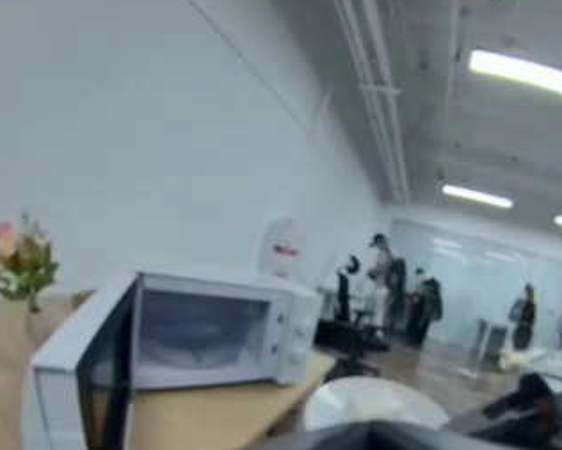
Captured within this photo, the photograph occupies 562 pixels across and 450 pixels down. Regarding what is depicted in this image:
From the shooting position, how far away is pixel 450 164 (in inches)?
169.17

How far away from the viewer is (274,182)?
2.157 metres

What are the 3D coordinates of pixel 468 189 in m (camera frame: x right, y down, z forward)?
(3.315, -0.813, 4.170)

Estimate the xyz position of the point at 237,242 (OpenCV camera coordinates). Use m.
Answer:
(-0.296, 0.116, 1.885)

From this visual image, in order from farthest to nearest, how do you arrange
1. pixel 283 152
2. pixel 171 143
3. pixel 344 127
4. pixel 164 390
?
pixel 344 127 > pixel 283 152 > pixel 171 143 > pixel 164 390

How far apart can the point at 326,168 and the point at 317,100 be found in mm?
707

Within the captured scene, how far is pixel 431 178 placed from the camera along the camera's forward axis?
5.042 m

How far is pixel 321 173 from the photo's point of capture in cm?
280.2

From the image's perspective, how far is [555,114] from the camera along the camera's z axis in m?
2.242

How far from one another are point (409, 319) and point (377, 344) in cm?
221.9

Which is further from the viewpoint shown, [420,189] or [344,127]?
[420,189]

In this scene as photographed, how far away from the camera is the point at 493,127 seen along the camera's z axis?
10.403 feet

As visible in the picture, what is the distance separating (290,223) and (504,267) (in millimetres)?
4475

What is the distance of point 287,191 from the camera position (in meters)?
2.334

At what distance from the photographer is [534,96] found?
2.270 metres

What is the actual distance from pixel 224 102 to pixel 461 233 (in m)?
4.775

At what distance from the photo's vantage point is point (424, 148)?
13.937 feet

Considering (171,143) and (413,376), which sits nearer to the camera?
(171,143)

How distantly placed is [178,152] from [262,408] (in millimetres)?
1249

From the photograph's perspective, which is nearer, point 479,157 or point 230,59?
point 230,59

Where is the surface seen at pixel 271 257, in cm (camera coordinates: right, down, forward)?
(-7.8, 23.7, 205.5)

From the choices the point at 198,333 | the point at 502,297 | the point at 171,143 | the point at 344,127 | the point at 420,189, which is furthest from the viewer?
the point at 420,189

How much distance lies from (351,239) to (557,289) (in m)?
4.182
